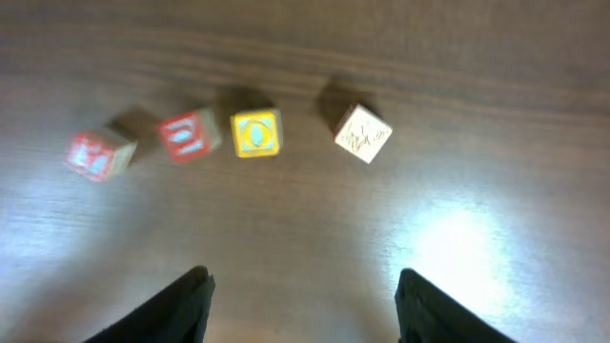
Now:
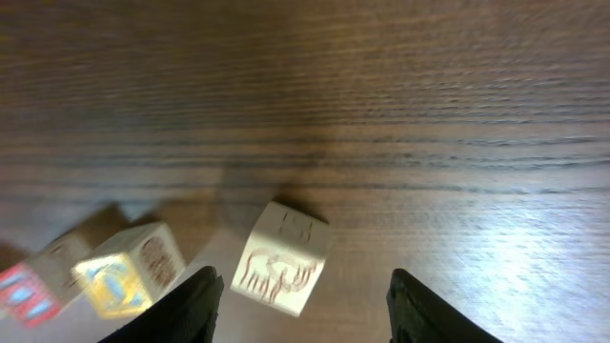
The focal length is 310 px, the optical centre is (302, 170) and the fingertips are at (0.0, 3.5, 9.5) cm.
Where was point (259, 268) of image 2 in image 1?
[354, 130]
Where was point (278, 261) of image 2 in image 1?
[368, 126]
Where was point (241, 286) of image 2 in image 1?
[342, 140]
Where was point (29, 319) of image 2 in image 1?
[181, 155]
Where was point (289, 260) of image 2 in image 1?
[374, 126]
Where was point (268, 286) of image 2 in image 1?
[357, 141]
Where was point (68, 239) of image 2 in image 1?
[203, 111]
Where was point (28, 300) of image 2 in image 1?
[186, 141]
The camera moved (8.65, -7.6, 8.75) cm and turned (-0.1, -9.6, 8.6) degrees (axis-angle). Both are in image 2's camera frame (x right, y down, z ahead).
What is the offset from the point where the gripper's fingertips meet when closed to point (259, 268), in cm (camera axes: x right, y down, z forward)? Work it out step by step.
Same point in image 1: (354, 130)
Lens distortion: small
Corrected for the turn = (354, 130) rotated by (0.1, 9.6, -8.6) degrees = (402, 116)
Parallax in y = 116 − 268 = -152 px
Pixels from centre = 116 − 170 = -54 px
Depth = (focal length × move down − pixels from centre × move ahead) ÷ parallax = (310 × (-7.6) − (-54) × 8.75) ÷ (-152) = (-2356 − (-472.5)) ÷ (-152) = -1883.5 ÷ (-152) = 12.4 cm
Right of the camera = (x − centre x) × depth ÷ focal length = (259 − 302) × 12.4 ÷ 310 = -1.7 cm
Down from the camera = (y − centre y) × depth ÷ focal length = (268 − 170) × 12.4 ÷ 310 = 3.9 cm
From the fingertips = (right, down, depth) − fingertips = (-1.7, 3.9, 12.4) − (0.0, 3.5, 9.5) = (-1.7, 0.4, 2.9) cm
Between the fingers? no
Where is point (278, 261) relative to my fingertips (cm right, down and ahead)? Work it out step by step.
Same point in image 1: (368, 126)
Lens distortion: small
Corrected for the turn = (368, 126) rotated by (0.1, 9.6, -8.6) degrees = (417, 109)
Parallax in y = 109 − 261 = -152 px
Pixels from centre = 109 − 170 = -61 px
Depth = (focal length × move down − pixels from centre × move ahead) ÷ parallax = (310 × (-7.6) − (-61) × 8.75) ÷ (-152) = (-2356 − (-533.75)) ÷ (-152) = -1822.25 ÷ (-152) = 12.0 cm
Right of the camera = (x − centre x) × depth ÷ focal length = (278 − 302) × 12.0 ÷ 310 = -0.9 cm
Down from the camera = (y − centre y) × depth ÷ focal length = (261 − 170) × 12.0 ÷ 310 = 3.5 cm
From the fingertips = (right, down, depth) − fingertips = (-0.9, 3.5, 12.0) − (0.0, 3.5, 9.5) = (-0.9, 0.0, 2.5) cm
Between the fingers? no
